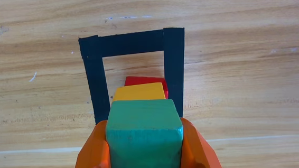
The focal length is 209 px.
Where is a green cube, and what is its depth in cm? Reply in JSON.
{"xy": [143, 137], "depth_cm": 11.1}
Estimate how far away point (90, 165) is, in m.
0.098
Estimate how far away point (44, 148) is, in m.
0.269
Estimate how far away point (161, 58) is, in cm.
20.8
